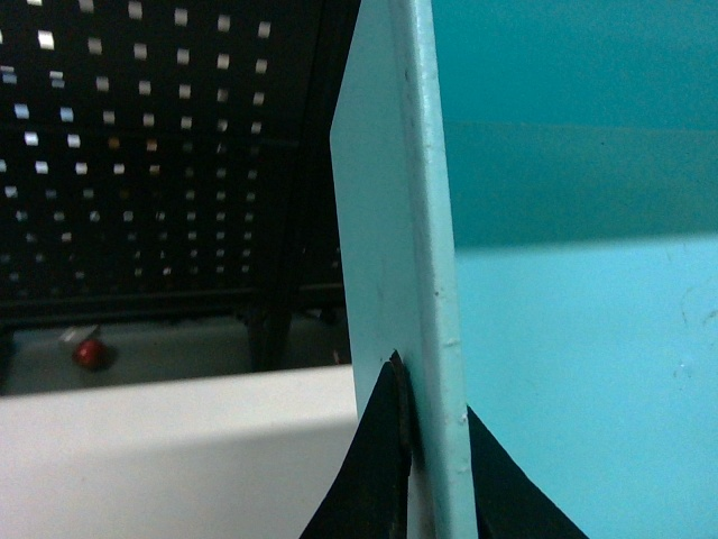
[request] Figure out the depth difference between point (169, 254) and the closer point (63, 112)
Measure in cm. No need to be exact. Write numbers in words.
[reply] Eleven centimetres
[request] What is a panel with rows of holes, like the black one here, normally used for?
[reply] Hanging or mounting things, or letting air through
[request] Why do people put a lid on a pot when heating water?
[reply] The lid keeps heat in, so the water boils faster.
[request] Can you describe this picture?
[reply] A close-up of a teal panel's edge with dark gripper fingers at the bottom, a pale surface behind it, and a black panel full of holes and a small red object in the background.
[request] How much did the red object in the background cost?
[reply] I can't tell its price from the photo.
